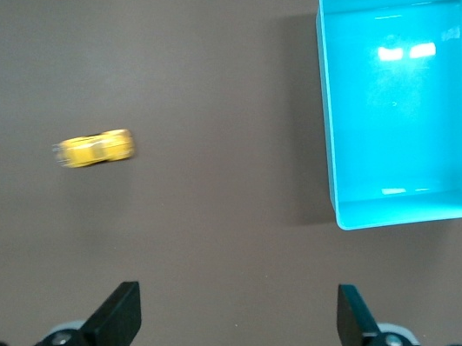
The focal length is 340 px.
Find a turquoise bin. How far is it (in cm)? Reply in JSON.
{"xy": [417, 45], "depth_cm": 51.5}
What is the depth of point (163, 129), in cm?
54.5
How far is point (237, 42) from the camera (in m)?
0.519
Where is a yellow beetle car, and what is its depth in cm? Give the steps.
Pixel: (114, 145)
Opposite edges: (56, 157), (132, 141)
Size in pixels = √((132 - 56)² + (157 - 141)²) = 78 px
True size ≈ 13.2 cm
Distance from the camera = focal length · true size / size in pixels = 340 · 13.2 / 78 = 57.5 cm
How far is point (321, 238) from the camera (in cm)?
57.3
